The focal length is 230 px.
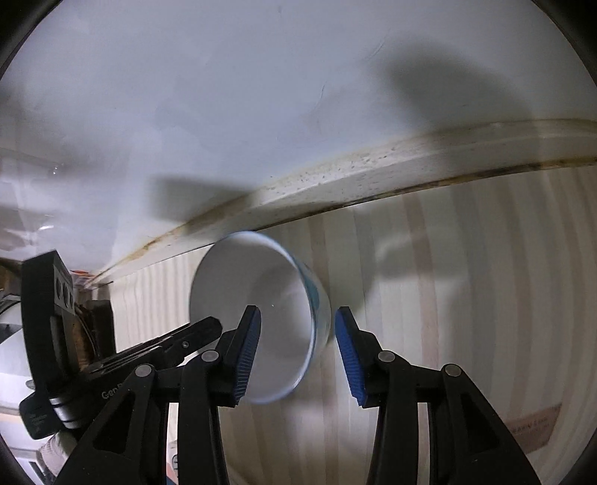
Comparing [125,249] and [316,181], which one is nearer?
[316,181]

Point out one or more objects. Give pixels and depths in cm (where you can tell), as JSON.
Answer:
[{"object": "white wall", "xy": [261, 93], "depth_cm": 9.8}, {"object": "brown label", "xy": [534, 429]}]

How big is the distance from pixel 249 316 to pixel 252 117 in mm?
110

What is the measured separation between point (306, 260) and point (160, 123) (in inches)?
6.06

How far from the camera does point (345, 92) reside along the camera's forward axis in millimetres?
100

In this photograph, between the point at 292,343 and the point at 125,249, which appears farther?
the point at 125,249

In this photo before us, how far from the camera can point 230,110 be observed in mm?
107

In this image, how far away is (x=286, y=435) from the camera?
18.1 cm

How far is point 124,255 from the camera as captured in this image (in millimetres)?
348

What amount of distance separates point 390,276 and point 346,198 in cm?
7.1

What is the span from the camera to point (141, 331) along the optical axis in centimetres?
36.8

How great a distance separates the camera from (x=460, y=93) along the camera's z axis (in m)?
0.085

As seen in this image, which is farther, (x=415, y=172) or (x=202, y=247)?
(x=202, y=247)

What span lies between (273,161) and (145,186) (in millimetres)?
117

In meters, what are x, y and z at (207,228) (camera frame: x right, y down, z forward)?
(-0.093, -0.027, 0.226)

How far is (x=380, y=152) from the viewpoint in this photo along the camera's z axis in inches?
5.48

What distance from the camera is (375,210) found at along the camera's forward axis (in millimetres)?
172

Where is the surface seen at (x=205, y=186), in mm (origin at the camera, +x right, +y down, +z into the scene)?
(-80, -59, 185)
